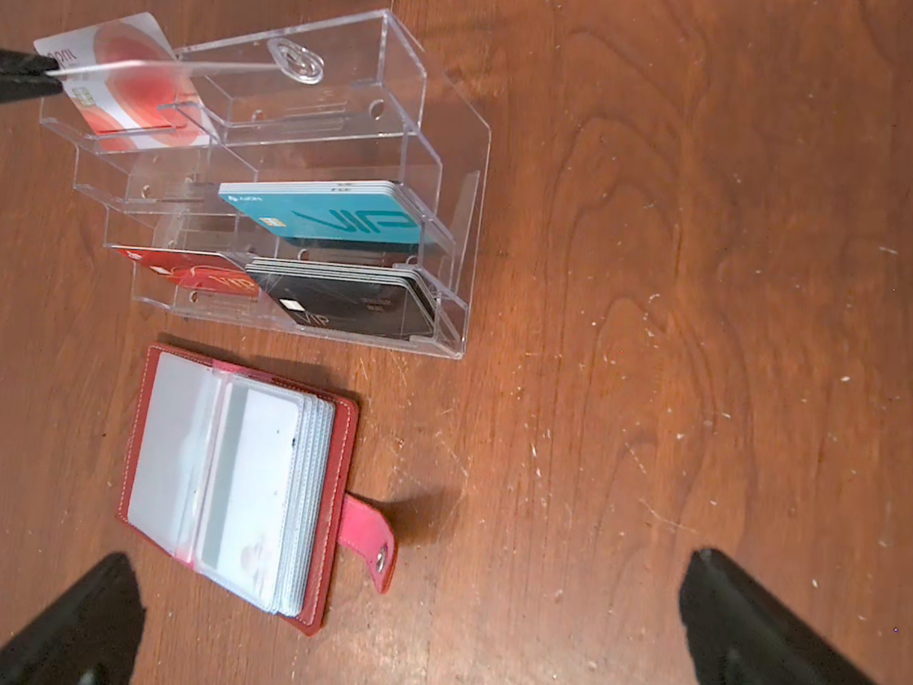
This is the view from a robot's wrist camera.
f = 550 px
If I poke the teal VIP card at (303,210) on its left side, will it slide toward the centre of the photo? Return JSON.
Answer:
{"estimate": "yes"}
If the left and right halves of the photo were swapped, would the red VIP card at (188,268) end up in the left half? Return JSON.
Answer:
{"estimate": "no"}
